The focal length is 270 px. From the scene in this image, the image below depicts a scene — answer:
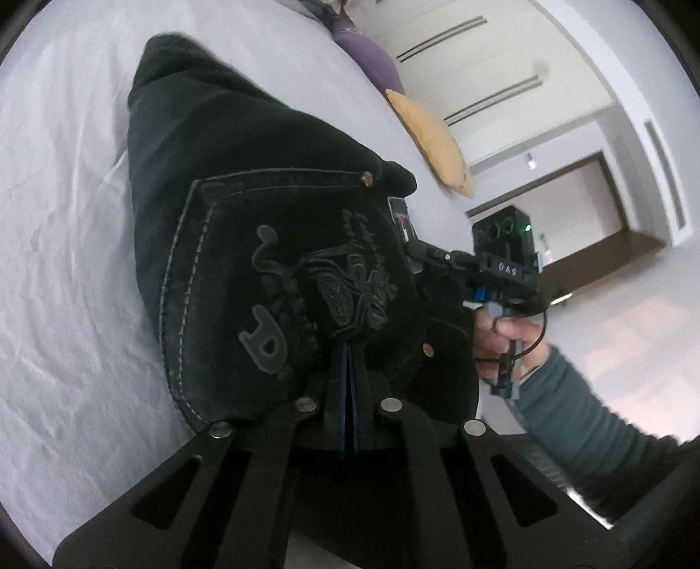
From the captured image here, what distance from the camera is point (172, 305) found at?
8.8cm

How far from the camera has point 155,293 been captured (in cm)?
8.8

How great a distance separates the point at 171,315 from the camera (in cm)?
8.7

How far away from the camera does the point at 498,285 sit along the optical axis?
0.715ft

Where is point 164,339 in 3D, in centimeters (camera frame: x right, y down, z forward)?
(-7.1, 1.9, 8.6)

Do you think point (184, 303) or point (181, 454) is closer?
point (181, 454)

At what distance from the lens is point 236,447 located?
0.067 metres

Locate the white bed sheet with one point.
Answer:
[57,262]

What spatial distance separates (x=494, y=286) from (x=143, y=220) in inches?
10.29

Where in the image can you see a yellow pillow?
(432, 145)

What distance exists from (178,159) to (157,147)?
0.062 feet

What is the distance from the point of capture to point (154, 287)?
3.48 inches

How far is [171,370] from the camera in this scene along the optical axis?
3.33 inches

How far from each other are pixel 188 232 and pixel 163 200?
2.1cm

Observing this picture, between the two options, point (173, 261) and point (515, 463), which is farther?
point (173, 261)

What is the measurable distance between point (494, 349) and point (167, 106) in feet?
0.964

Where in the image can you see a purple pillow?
(372, 57)

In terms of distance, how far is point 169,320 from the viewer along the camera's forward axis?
87 millimetres

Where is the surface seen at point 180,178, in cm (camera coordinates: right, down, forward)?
(-7.1, -4.7, 9.2)
